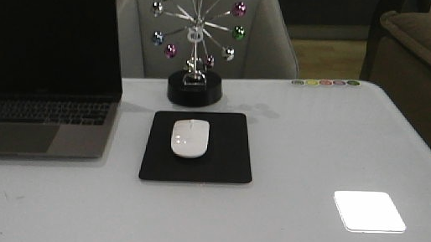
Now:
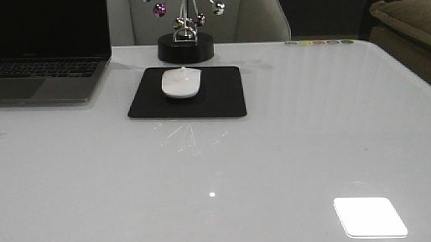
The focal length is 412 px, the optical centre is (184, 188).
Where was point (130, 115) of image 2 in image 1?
[141, 176]
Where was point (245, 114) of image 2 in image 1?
[250, 179]
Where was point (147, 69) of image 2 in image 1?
[157, 114]
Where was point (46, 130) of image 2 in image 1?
[62, 192]
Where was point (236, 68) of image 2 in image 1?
[243, 116]
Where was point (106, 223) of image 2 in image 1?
out of view
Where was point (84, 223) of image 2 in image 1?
out of view
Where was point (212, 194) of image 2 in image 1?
out of view
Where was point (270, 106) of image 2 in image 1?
[275, 170]
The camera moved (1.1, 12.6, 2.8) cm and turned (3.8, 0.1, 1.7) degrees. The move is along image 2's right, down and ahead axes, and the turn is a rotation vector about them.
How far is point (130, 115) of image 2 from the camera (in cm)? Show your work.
Same point in image 1: (141, 176)
Lens distortion: small
Corrected for the turn = (141, 176) rotated by (-3.8, -0.1, -1.7) degrees = (140, 205)
Parallax in y = 205 - 115 = 90 px
Pixels from centre = 205 - 188 = 17 px
Depth = (focal length × move down - pixels from centre × move ahead) / parallax = (412 × 12.6 - 17 × 2.8) / 90 = (5191.2 - 47.6) / 90 = 5143.6 / 90 = 57.2 cm
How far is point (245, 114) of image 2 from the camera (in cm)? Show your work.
Same point in image 1: (250, 179)
Lens distortion: small
Corrected for the turn = (250, 179) rotated by (-3.8, -0.1, -1.7) degrees = (249, 204)
Parallax in y = 204 - 114 = 90 px
Pixels from centre = 204 - 188 = 16 px
Depth = (focal length × move down - pixels from centre × move ahead) / parallax = (412 × 12.6 - 16 × 2.8) / 90 = (5191.2 - 44.8) / 90 = 5146.4 / 90 = 57.2 cm
